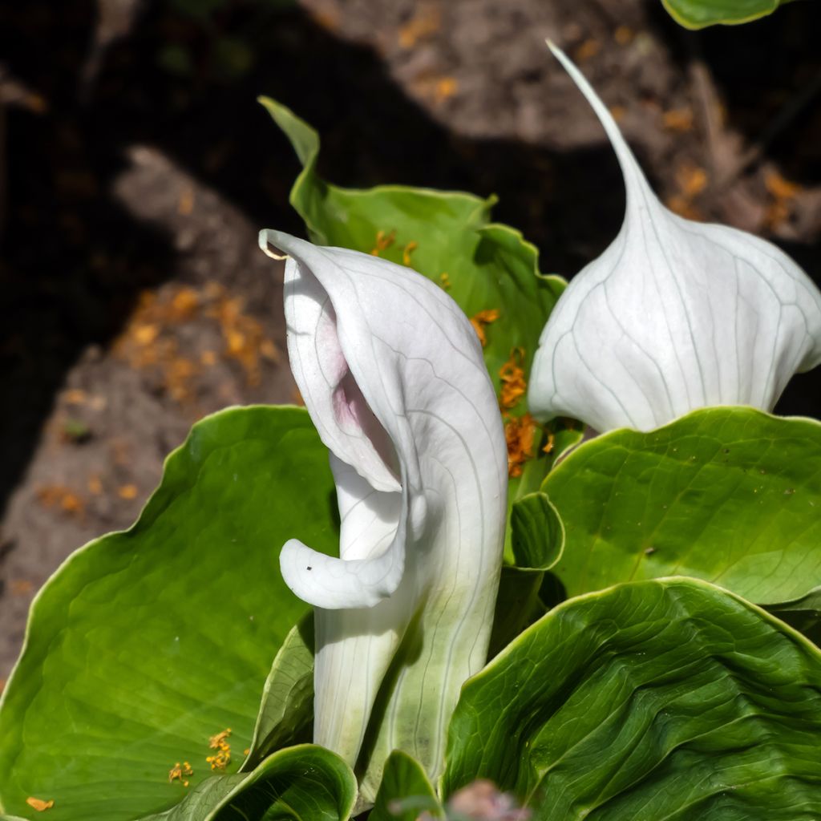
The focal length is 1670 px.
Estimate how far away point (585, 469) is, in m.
0.371
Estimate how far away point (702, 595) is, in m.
0.331
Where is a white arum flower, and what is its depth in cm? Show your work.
Pixel: (395, 498)
Opposite edges: (378, 260), (432, 773)
Size in pixels = sqrt((432 - 378)^2 + (773 - 260)^2) = 516 px
True size ≈ 10.0 cm
Distance = focal length * true size / size in pixels = 1670 * 10.0 / 516 = 32.4 cm
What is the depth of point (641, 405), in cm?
37.4
